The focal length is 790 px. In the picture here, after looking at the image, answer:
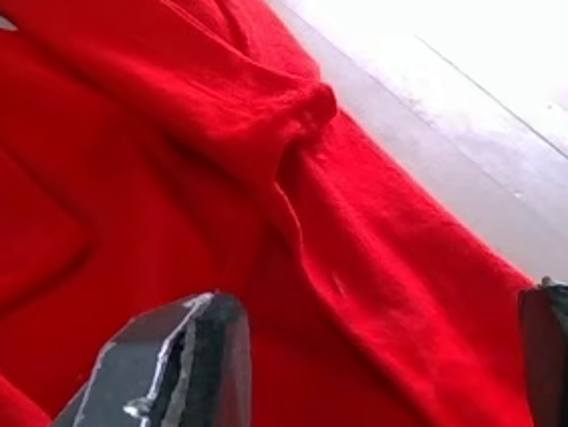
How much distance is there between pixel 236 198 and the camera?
0.660 feet

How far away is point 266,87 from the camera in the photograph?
0.22 m

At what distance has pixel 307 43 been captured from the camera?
0.876ft

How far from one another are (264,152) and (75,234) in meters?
0.05

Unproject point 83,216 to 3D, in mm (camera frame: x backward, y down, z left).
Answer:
(-200, 1, 50)

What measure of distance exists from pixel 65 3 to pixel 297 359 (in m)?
0.14

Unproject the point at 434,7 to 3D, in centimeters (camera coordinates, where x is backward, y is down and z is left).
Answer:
(-29.6, -7.8, -5.7)

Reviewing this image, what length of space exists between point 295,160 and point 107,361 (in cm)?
14.0

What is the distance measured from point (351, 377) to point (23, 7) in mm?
154

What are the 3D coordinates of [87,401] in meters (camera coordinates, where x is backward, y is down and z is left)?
(-0.071, 0.017, 0.017)

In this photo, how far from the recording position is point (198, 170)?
0.21m

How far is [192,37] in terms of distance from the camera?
229 millimetres

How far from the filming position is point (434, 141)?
0.24 m

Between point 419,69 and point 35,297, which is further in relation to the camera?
point 419,69

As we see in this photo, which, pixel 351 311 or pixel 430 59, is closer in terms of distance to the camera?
pixel 351 311

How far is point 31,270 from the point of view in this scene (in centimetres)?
18.5

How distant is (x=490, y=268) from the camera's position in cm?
18.7

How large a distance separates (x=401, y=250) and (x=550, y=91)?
0.11 metres

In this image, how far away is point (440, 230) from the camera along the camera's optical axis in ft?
0.68

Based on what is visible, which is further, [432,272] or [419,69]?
[419,69]

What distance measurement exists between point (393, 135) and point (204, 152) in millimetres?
68
